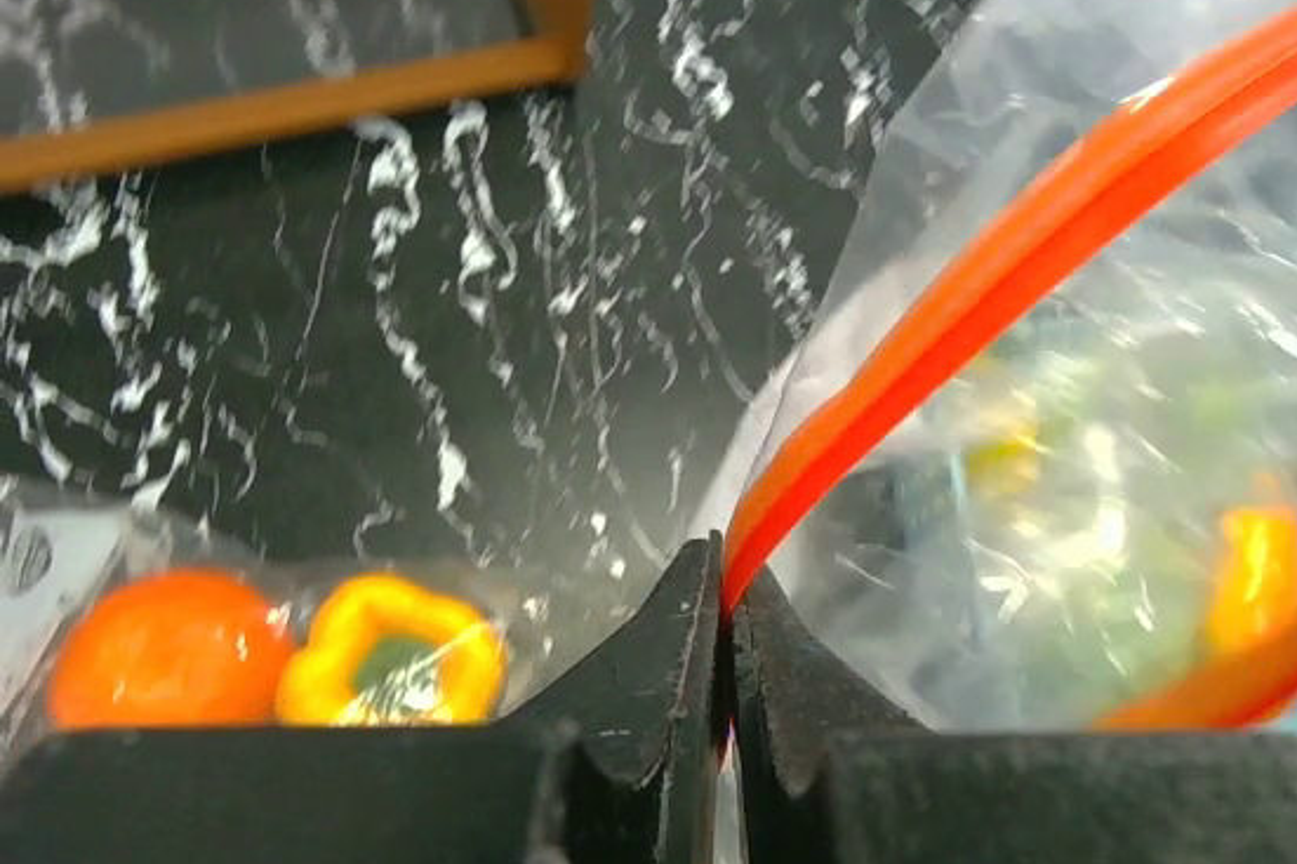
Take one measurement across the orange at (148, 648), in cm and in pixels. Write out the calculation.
Physical size: about 7.2 cm
Opposite edges: (63, 651), (293, 645)
Size in pixels = sqrt((293 - 63)^2 + (651 - 645)^2) = 230 px
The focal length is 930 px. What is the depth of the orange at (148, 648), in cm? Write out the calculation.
Distance from the camera = focal length * physical size / size in pixels = 930 * 7.2 / 230 = 29.1 cm
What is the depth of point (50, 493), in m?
0.37
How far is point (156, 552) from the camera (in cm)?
37.3
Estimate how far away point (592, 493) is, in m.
0.42
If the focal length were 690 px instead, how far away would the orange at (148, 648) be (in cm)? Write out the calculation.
Distance from the camera = focal length * physical size / size in pixels = 690 * 7.2 / 230 = 21.6 cm
